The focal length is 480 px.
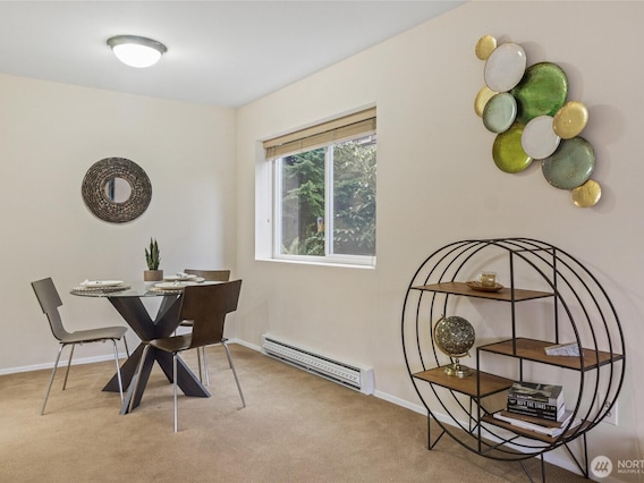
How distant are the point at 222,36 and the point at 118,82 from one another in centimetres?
137

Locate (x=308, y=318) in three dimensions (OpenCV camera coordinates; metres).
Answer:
(-0.10, 0.59, 3.70)

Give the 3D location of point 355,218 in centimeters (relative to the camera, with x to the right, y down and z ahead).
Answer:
(25, -17, 351)

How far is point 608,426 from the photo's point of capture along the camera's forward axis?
1.96 meters

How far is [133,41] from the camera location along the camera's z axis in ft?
9.68

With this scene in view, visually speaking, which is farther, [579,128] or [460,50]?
[460,50]

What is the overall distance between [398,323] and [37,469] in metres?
1.97

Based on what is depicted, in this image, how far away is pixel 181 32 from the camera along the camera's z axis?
9.48 ft

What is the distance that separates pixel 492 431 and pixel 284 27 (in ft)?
8.25

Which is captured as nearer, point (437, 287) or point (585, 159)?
point (585, 159)

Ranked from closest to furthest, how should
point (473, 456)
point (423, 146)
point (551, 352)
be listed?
point (551, 352) < point (473, 456) < point (423, 146)

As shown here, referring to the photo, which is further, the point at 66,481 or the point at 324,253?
the point at 324,253

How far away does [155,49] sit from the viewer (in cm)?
305

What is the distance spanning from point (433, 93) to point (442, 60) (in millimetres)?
179

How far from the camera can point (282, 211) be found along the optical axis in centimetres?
442

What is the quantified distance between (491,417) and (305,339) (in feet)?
6.21

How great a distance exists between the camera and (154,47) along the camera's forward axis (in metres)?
3.04

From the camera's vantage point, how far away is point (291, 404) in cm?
293

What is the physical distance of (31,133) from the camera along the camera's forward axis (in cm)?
376

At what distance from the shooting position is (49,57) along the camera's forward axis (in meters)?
3.30

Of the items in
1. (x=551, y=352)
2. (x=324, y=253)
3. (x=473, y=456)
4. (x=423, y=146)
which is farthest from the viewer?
(x=324, y=253)

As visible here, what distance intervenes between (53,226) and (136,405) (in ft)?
5.83

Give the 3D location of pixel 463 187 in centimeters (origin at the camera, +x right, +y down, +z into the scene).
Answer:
(76, -29, 253)
